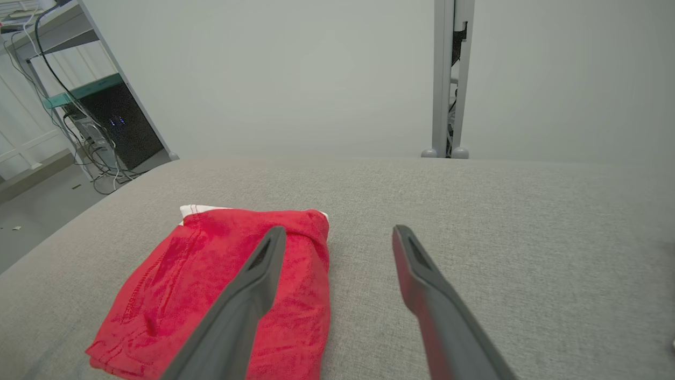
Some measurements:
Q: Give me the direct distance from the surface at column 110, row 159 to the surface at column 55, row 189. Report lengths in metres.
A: Around 0.447 metres, point to point.
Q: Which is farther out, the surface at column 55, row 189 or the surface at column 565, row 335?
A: The surface at column 55, row 189 is more distant.
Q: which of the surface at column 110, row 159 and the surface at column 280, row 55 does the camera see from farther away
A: I'd go with the surface at column 110, row 159.
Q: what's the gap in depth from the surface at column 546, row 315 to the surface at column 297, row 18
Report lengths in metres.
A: The surface at column 297, row 18 sits 0.438 metres further back.
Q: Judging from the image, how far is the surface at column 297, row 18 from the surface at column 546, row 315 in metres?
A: Around 0.689 metres.
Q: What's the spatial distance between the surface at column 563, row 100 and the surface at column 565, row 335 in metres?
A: Straight line: 0.547 metres.
